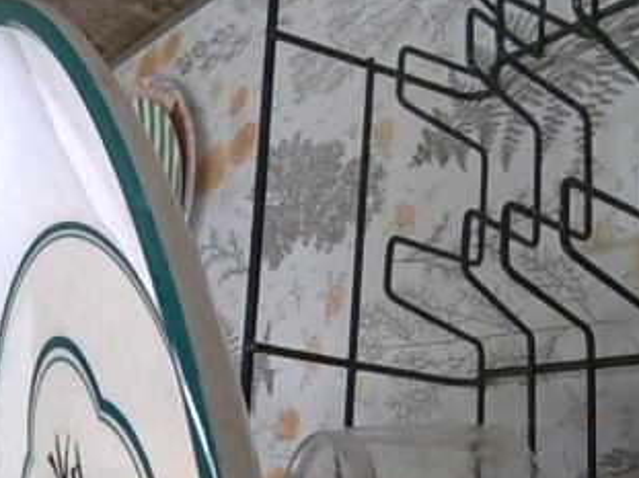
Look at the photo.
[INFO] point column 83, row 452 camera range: 15 centimeters
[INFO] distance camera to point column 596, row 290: 34 centimeters
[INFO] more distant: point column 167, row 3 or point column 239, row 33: point column 167, row 3
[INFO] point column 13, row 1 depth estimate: 12 centimeters
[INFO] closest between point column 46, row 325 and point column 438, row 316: point column 46, row 325
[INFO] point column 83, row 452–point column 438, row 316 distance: 27 centimeters
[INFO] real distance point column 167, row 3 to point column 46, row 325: 65 centimeters
